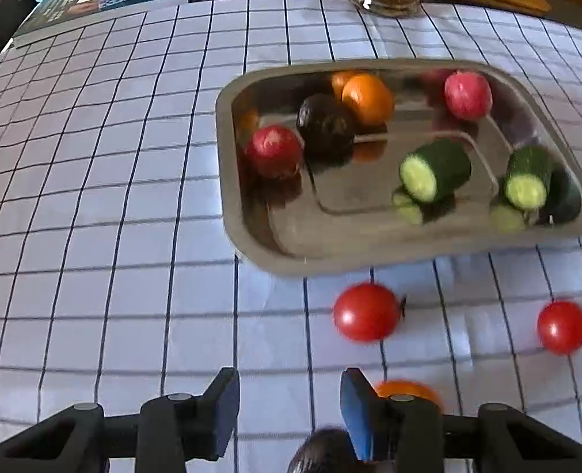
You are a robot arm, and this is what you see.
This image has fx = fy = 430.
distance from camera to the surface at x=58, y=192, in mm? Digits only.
305
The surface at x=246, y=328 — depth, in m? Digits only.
0.242
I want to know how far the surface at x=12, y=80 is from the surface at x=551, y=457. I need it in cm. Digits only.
56.7
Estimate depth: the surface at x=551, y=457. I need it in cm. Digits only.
6.8
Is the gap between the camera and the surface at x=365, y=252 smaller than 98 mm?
No
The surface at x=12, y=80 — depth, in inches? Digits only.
16.2
